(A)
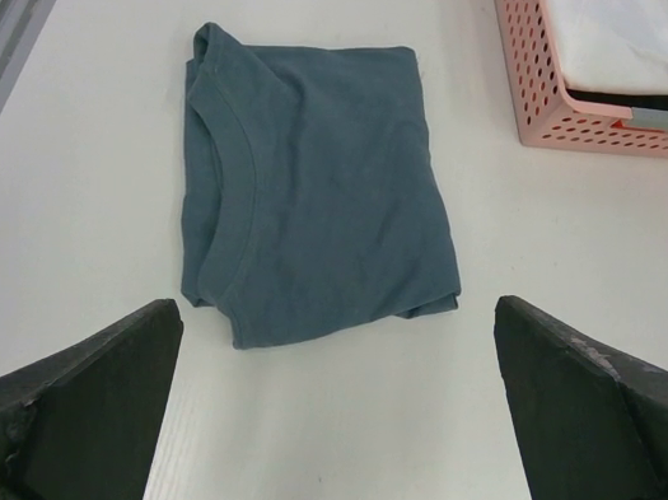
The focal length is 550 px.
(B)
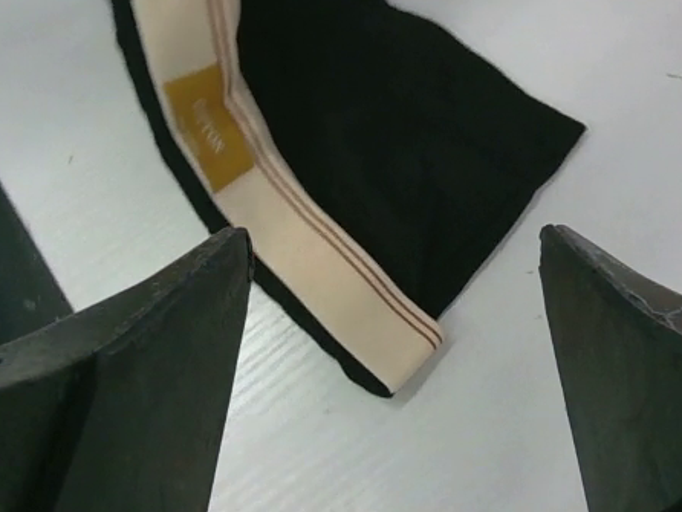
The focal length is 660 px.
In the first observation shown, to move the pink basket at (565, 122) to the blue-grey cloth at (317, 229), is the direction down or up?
down

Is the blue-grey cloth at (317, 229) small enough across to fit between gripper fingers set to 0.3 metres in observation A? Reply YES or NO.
YES

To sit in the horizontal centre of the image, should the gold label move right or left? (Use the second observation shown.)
right

